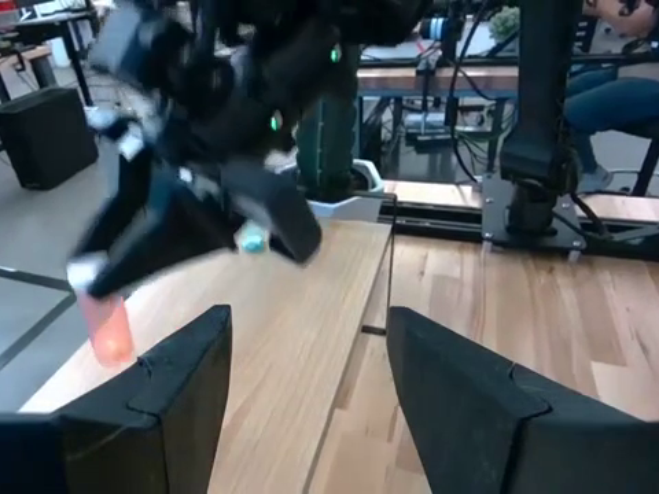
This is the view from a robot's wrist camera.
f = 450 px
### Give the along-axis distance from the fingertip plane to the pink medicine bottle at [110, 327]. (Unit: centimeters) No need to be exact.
13

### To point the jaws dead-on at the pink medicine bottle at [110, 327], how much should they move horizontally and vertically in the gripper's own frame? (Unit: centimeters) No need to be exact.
11 to the left / 7 down

